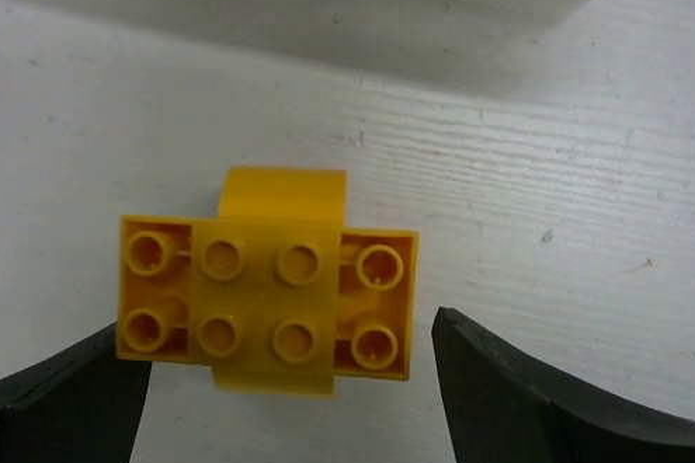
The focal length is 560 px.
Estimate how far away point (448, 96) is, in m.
0.179
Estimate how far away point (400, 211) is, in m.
0.181
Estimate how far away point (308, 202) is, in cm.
13.0
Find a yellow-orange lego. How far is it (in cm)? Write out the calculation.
Position in the image: (275, 296)
Endpoints: (121, 270), (413, 288)
Apparent span = √((413 - 121)² + (288 - 270)²) = 293 px
True span ≈ 5.9 cm
Depth = focal length × true span / apparent span = 560 × 5.9 / 293 = 11.3 cm
